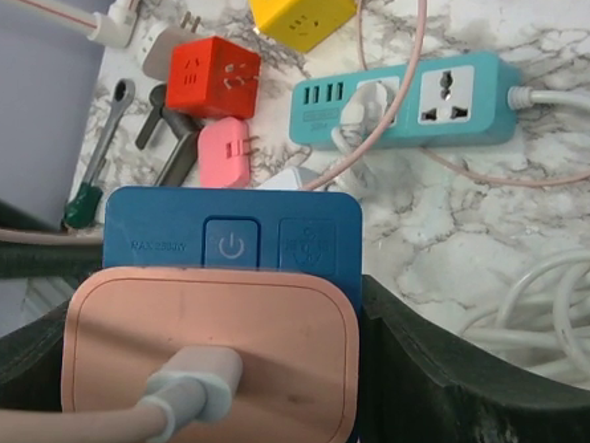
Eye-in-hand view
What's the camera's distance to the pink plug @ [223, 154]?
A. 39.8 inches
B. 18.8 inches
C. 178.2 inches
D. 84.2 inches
B
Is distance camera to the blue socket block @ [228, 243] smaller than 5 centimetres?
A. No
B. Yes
A
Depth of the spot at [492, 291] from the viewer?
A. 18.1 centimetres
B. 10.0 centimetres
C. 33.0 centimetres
C
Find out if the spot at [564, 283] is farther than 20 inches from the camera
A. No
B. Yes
A
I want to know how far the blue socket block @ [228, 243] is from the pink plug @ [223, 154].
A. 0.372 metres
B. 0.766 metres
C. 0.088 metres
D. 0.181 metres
A
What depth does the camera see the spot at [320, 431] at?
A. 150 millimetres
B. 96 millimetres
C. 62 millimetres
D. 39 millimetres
B
